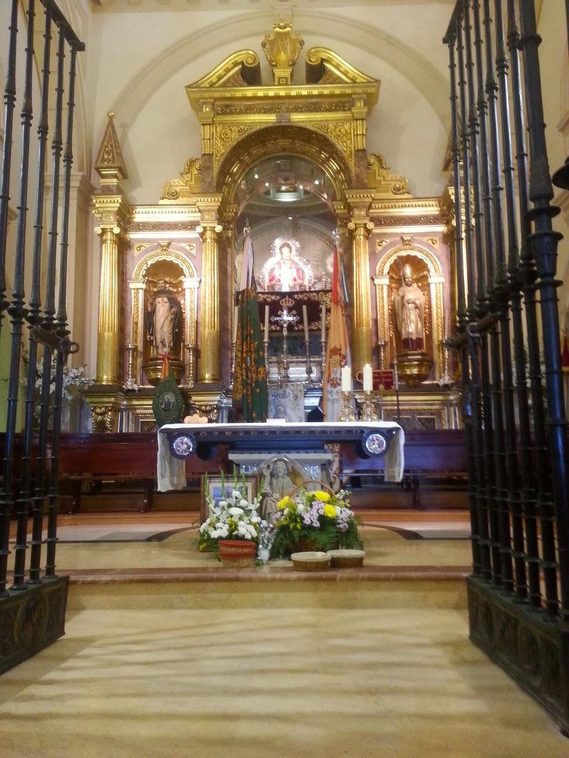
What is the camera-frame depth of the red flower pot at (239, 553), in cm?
406.2
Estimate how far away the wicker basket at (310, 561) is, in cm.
383.4
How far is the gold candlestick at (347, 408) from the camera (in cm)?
538.3
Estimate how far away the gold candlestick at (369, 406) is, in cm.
532.0
